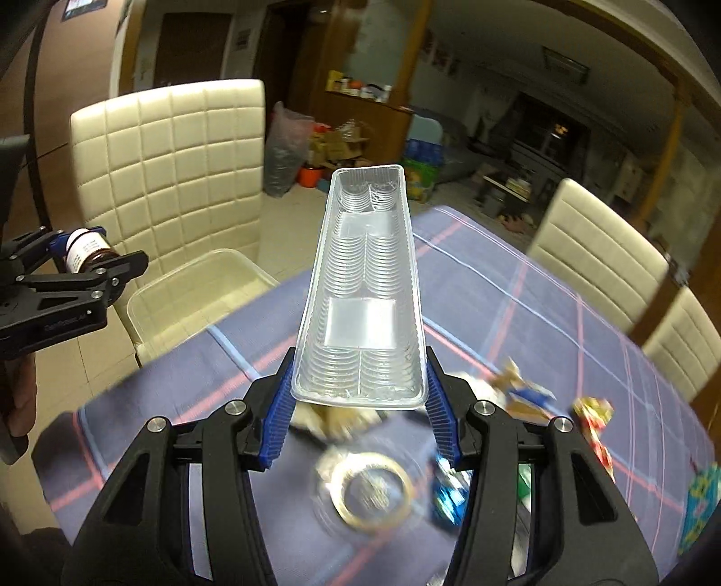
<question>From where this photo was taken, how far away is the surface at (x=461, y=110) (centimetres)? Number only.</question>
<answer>440.1</answer>
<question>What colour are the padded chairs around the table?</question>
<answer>The padded chairs are cream.</answer>
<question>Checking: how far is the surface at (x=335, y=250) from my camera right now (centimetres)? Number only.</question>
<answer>16.5</answer>
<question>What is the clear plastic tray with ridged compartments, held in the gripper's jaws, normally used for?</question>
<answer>It is normally used to hold and protect packaged food such as biscuits.</answer>
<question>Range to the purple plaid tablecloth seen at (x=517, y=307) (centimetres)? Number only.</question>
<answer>36.7</answer>
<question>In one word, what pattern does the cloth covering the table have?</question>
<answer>Plaid</answer>
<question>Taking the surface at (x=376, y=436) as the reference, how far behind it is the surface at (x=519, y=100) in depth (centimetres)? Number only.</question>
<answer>369.8</answer>
